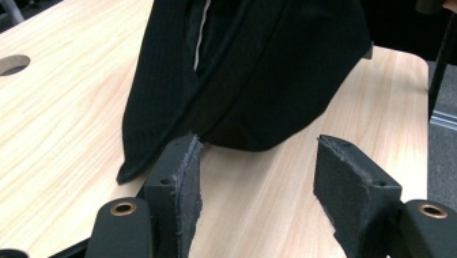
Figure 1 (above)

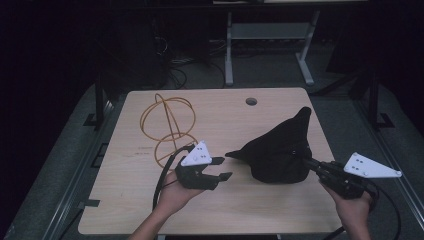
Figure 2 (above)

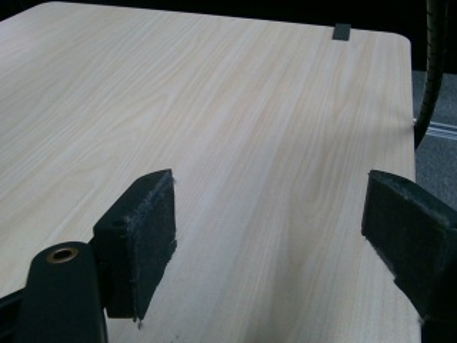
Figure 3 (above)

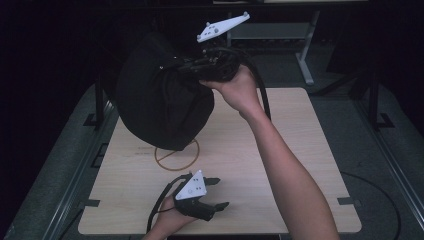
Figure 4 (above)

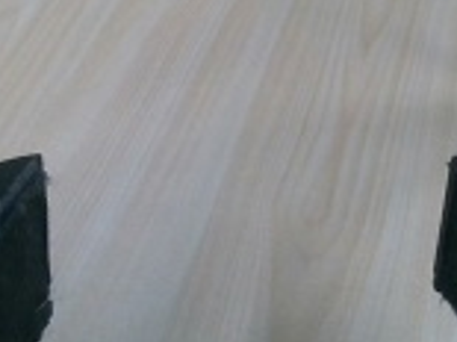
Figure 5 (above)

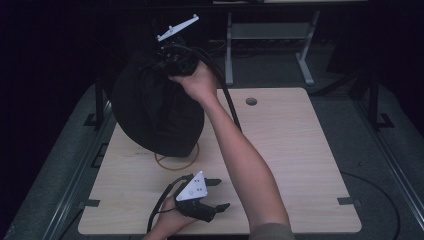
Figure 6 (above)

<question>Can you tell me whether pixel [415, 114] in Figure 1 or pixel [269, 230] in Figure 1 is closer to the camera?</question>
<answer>Pixel [269, 230] in Figure 1.</answer>
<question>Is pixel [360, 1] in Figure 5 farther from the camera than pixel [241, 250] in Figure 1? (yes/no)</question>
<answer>Yes.</answer>
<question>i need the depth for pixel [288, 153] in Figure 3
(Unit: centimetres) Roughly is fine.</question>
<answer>25 centimeters.</answer>
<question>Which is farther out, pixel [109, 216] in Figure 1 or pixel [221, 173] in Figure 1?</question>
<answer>Pixel [221, 173] in Figure 1.</answer>
